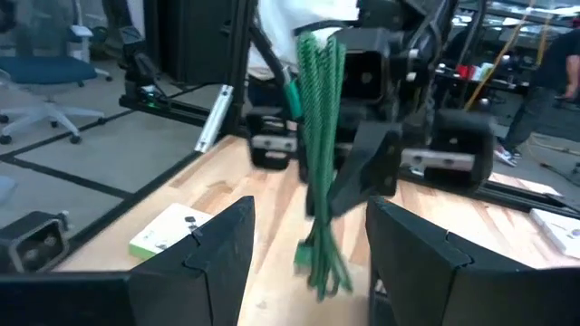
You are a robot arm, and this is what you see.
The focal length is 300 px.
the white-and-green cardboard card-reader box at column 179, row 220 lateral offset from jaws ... 14 cm to the left.
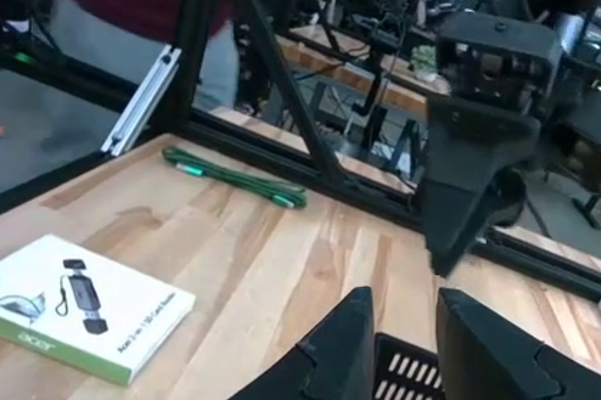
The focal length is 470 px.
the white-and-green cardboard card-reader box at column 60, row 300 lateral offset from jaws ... 20 cm to the left.
